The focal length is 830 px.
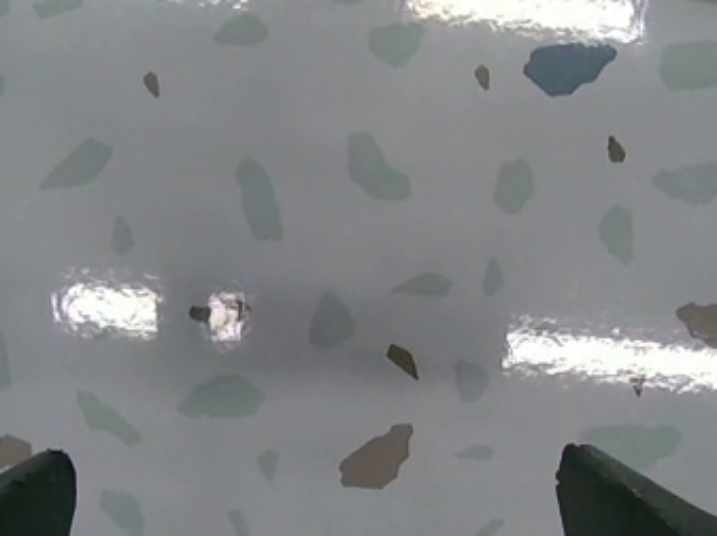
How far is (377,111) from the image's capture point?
0.611 ft

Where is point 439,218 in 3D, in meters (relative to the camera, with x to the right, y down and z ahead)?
(0.019, -0.011, 0.192)

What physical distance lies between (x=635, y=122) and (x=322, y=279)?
7.9cm

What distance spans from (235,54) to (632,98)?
8.8cm

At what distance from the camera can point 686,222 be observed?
19.3 centimetres

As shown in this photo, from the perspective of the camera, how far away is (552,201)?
0.627ft

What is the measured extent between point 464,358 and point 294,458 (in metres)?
0.049

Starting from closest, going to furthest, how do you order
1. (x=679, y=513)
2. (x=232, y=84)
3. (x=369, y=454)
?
(x=679, y=513), (x=232, y=84), (x=369, y=454)

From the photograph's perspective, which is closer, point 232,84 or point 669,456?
point 232,84

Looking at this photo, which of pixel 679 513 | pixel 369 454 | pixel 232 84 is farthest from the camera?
pixel 369 454

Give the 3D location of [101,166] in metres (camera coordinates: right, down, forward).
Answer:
(-0.058, -0.022, 0.189)

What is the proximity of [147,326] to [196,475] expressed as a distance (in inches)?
1.59

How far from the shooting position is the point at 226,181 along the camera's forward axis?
19.0 centimetres

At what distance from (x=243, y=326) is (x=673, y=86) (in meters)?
0.112

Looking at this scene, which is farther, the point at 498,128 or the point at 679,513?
the point at 498,128

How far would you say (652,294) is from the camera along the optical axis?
7.74 inches

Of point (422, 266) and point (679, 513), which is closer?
point (679, 513)

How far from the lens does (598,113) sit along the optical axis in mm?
187

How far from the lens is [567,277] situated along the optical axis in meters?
0.195

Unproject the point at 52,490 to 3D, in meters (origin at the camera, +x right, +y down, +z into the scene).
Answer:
(-0.051, 0.037, 0.135)

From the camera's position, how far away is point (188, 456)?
8.07 inches

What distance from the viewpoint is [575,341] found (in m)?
0.199

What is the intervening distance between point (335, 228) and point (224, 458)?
65mm
